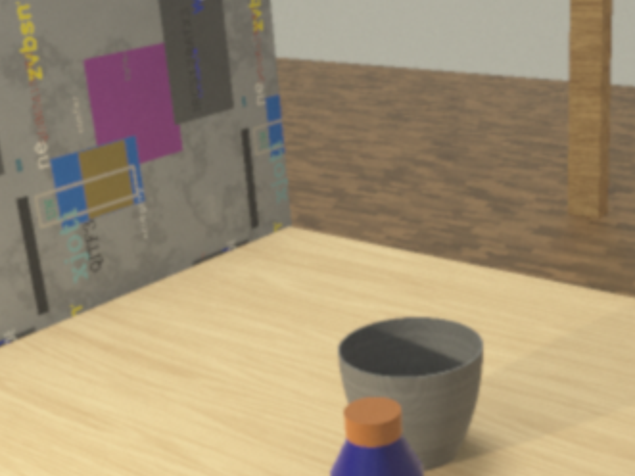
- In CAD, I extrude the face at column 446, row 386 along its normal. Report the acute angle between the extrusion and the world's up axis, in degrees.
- ~86°.
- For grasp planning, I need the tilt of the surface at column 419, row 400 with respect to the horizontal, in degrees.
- ~84°.
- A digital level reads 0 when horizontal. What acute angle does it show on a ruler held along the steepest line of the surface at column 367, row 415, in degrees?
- ~2°.
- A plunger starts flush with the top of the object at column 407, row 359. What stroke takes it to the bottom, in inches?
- ~3.0 in.
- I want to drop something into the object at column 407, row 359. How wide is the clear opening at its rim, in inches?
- ~3.8 in.
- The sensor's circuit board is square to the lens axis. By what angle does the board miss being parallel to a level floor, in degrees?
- ~71°.
